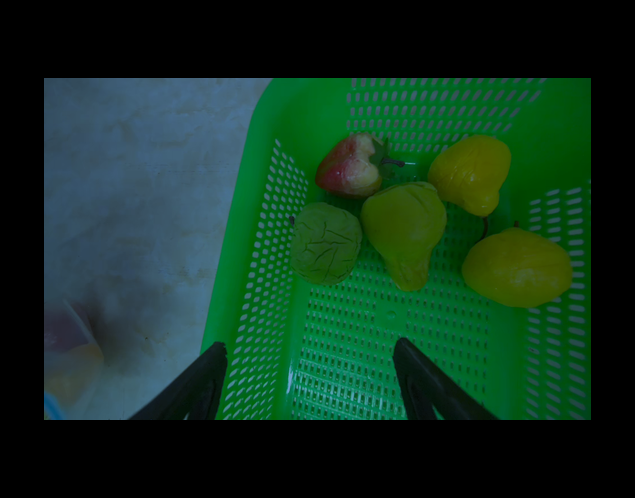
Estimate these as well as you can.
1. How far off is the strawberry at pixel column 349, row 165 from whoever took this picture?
16.9 cm.
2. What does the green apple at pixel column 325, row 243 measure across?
5.5 cm.
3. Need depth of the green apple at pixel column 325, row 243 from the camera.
14.5 cm.
